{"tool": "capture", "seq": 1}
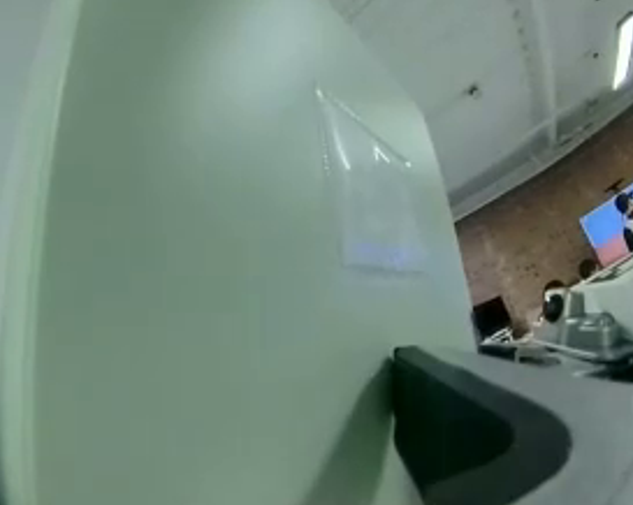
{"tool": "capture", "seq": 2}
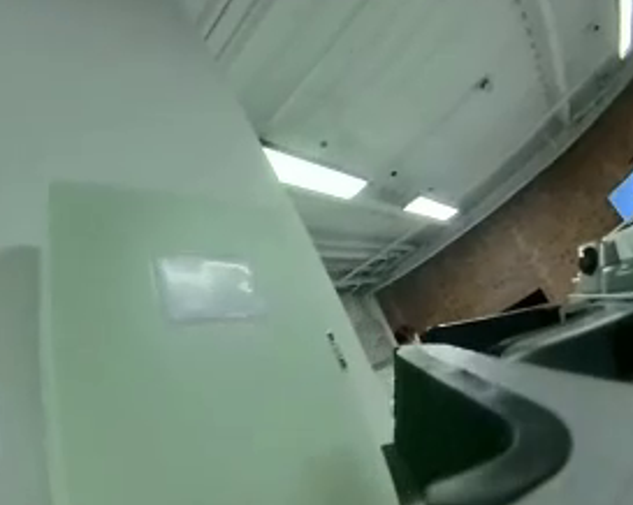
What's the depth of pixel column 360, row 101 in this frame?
8.7 feet.
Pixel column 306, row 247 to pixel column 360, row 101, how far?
7.9 feet.
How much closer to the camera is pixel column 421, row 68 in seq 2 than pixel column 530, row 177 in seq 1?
8.6 feet.
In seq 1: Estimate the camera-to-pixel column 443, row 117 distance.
11.9 feet.
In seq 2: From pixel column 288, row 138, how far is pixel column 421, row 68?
4.0 feet.
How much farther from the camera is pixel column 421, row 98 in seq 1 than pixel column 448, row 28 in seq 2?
2.6 feet.
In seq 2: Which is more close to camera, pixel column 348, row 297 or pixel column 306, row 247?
Pixel column 306, row 247.
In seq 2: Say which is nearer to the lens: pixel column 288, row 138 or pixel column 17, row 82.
Pixel column 17, row 82.
